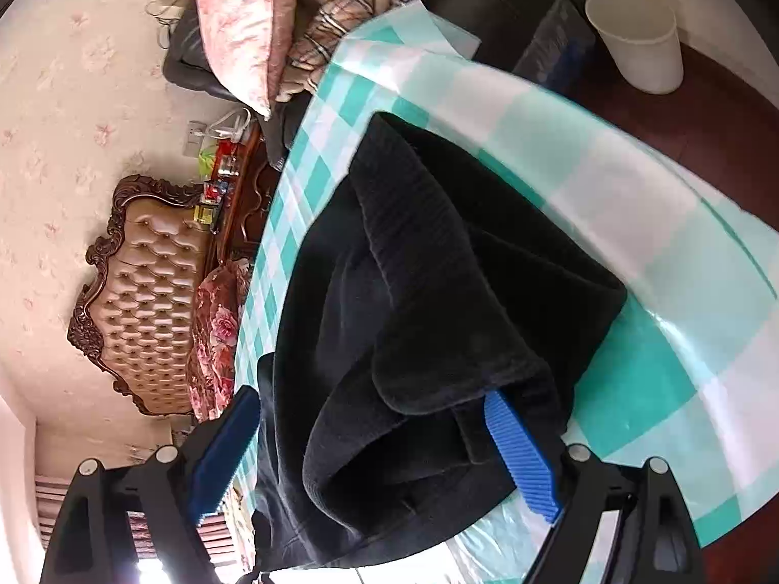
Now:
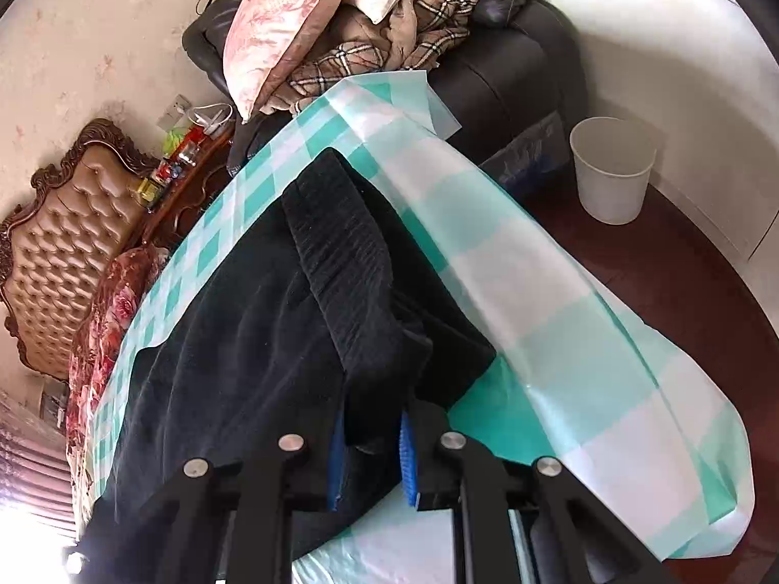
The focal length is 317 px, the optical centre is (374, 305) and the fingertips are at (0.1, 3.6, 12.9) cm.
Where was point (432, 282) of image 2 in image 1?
[538, 223]
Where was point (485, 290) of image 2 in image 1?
[594, 224]
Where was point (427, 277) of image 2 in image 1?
[532, 219]
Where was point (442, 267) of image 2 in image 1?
[541, 204]
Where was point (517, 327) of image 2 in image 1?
[637, 259]
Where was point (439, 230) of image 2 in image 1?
[524, 165]
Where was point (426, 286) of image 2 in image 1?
[536, 230]
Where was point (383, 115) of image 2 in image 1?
[405, 59]
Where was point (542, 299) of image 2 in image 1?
[655, 222]
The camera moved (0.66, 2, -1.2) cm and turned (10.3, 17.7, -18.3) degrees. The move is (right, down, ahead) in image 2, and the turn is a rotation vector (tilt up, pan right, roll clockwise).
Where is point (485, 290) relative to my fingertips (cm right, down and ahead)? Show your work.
Same point in image 1: (594, 224)
Lens distortion: large, but it mostly cancels out here
With the camera's turn undone = (594, 224) rotated by (-10.3, -17.7, 18.3) degrees = (474, 337)
Disparity in y = 337 - 290 = 47 px
Pixels from centre = 337 - 305 = 32 px
Depth = (focal length * move down - pixels from centre * move ahead) / disparity = (317 * 2 - 32 * (-1.2)) / 47 = (634 - (-38.4)) / 47 = 672.4 / 47 = 14.3 cm
Right of the camera ~ 5.3 cm
Down from the camera ~ -0.7 cm
Offset = (right, down, depth) - fingertips = (5.3, -0.7, 14.3) - (0.1, 3.6, 12.9) = (5.2, -4.3, 1.4) cm
Between the fingers? no
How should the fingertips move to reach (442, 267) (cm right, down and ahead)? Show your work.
Same point in image 1: (541, 204)
Lens distortion: too large to triangulate
Depth by eye ~ 17.1 cm
Right of the camera = (x - centre x) * depth / focal length = (442 - 374) * 17.1 / 317 = 3.7 cm
Down from the camera = (y - centre y) * depth / focal length = (267 - 305) * 17.1 / 317 = -2.0 cm
Offset = (right, down, depth) - fingertips = (3.7, -2.0, 17.1) - (0.1, 3.6, 12.9) = (3.6, -5.6, 4.2) cm
Between the fingers? no
